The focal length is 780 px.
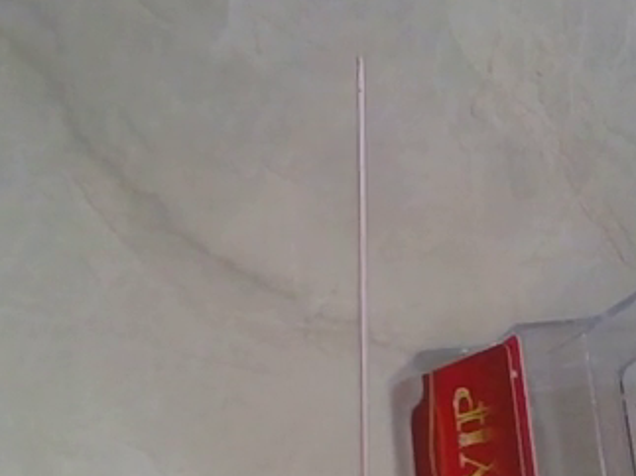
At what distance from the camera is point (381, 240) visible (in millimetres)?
265

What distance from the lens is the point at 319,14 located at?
30.2cm

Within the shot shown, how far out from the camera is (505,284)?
25.7 centimetres

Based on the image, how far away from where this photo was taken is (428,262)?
26.1cm

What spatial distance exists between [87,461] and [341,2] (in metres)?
0.19

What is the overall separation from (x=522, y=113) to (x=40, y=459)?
20.2 centimetres

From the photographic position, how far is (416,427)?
0.23m

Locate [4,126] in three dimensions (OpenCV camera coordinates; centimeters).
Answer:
(-11.1, -3.9, 28.7)

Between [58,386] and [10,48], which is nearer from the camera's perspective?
[58,386]

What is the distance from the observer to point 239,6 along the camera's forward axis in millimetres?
305

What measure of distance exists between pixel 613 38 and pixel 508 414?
0.558ft

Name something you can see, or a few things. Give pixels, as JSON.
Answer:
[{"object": "thin flat card", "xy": [363, 349]}]

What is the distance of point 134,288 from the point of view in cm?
26.1

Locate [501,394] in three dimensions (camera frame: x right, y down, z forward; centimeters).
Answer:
(4.8, 4.1, 19.6)

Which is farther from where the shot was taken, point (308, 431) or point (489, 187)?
point (489, 187)

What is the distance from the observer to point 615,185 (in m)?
0.27

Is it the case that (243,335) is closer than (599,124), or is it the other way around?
(243,335)

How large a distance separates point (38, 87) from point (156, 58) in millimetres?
44
